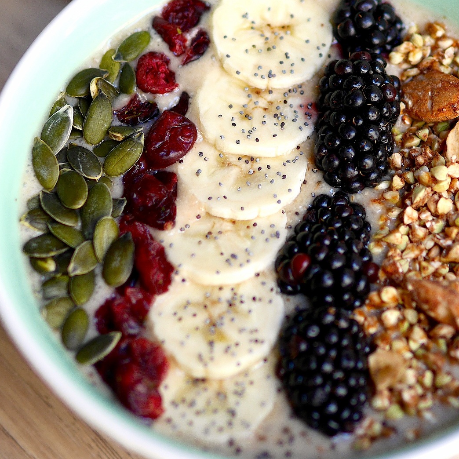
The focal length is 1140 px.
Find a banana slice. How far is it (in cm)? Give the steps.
Location: (217, 324)
Edge pixels: (153, 333), (282, 315)
Span in the image = √((282 - 153)² + (333 - 315)²) = 130 px
Real span ≈ 2.9 cm
Distance = focal length × real span / span in the image = 1140 × 2.9 / 130 = 25.4 cm
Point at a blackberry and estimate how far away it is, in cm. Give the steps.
Location: (356, 122)
Edge pixels: (350, 191), (362, 52)
Span in the image = √((362 - 350)² + (191 - 52)²) = 140 px
Real span ≈ 3.2 cm
Distance = focal length × real span / span in the image = 1140 × 3.2 / 140 = 26.1 cm
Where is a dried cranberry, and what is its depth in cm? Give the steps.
Location: (142, 378)
Edge pixels: (141, 416), (142, 337)
Span in the image = √((142 - 141)² + (416 - 337)²) = 79 px
Real span ≈ 1.7 cm
Distance = focal length × real span / span in the image = 1140 × 1.7 / 79 = 24.5 cm
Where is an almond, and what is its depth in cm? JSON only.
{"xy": [451, 307], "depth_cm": 25.3}
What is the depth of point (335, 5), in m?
0.288
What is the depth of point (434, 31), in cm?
28.2
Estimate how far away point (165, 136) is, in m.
0.270
